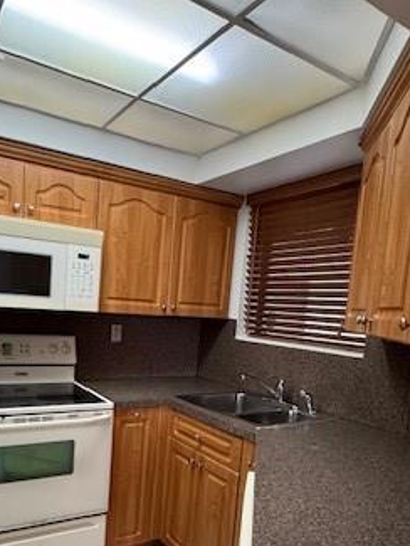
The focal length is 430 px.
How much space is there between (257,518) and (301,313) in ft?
5.51

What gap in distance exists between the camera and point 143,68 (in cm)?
188

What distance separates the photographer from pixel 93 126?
96.1 inches

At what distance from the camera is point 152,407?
2.23 m

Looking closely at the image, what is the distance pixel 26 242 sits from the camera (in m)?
2.04

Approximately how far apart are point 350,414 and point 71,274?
5.12 ft

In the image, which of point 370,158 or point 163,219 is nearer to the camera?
point 370,158

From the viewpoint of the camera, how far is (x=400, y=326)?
129 cm

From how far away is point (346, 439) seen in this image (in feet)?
5.71

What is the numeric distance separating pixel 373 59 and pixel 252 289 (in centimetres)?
140

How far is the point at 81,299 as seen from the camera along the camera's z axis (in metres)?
2.20

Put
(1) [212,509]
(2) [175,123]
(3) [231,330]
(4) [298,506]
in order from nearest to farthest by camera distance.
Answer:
(4) [298,506] < (1) [212,509] < (2) [175,123] < (3) [231,330]

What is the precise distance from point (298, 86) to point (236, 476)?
167 centimetres

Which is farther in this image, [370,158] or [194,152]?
[194,152]

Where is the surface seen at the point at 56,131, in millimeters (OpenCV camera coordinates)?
(-786, -700, 2341)

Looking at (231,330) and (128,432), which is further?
(231,330)

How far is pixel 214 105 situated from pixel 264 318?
125cm

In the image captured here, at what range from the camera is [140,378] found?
278 centimetres

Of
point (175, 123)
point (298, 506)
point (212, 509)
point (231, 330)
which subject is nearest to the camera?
point (298, 506)

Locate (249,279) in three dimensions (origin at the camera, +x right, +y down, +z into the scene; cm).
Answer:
(27, 8, 290)

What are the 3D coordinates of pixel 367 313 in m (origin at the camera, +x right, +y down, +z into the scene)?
(0.59, 0.17, 1.68)

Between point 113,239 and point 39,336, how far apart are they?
70 cm

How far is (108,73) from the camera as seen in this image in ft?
6.28
